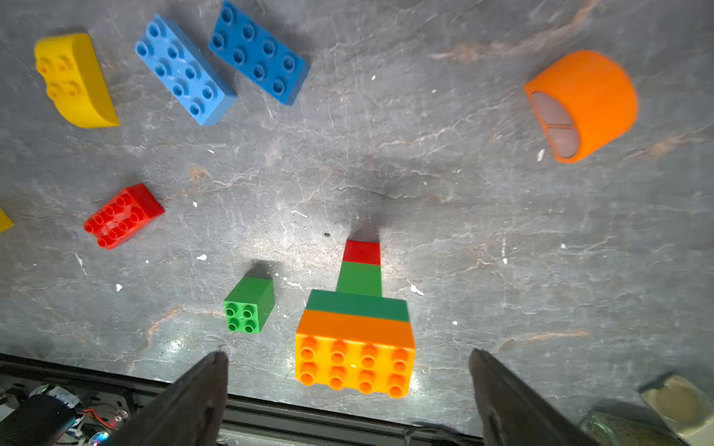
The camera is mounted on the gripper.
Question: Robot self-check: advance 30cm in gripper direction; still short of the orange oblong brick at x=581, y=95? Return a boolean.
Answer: false

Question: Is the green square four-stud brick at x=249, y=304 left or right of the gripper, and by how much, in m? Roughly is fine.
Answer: left 0.09m

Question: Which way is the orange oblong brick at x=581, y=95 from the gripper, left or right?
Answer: right

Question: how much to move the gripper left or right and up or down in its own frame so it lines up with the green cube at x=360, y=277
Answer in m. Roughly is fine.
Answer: right 0.01m, then down 0.03m

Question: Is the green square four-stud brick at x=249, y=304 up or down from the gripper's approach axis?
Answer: down

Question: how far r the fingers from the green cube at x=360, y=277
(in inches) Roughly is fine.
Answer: around 4in

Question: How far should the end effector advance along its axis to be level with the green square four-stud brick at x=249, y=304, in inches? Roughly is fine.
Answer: around 4in

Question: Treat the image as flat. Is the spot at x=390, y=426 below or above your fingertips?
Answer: below

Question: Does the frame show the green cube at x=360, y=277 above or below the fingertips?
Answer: above

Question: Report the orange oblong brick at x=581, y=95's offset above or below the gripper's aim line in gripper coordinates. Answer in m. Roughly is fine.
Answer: up 0.08m

